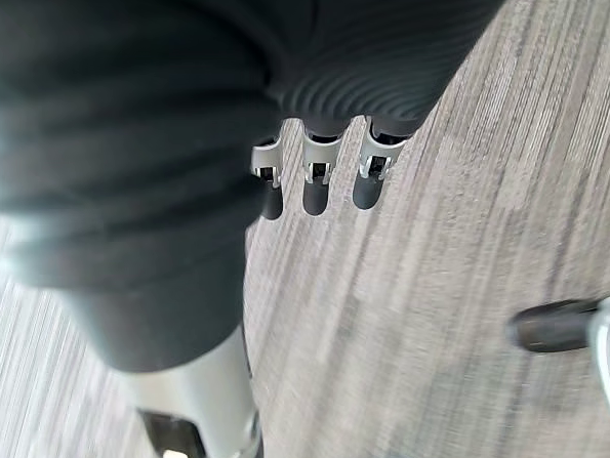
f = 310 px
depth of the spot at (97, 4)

3.7 centimeters.

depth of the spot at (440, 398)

50.7 centimeters.

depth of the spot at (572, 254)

46.9 centimeters.

